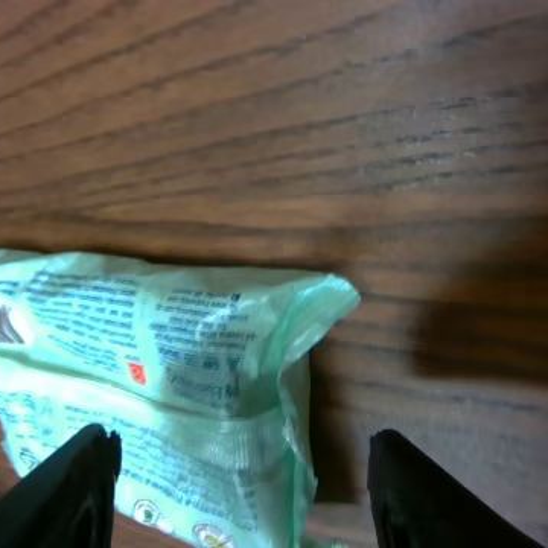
pre-approach fingertip alignment for the packet at (140, 347): left by 25 millimetres; up by 9 millimetres
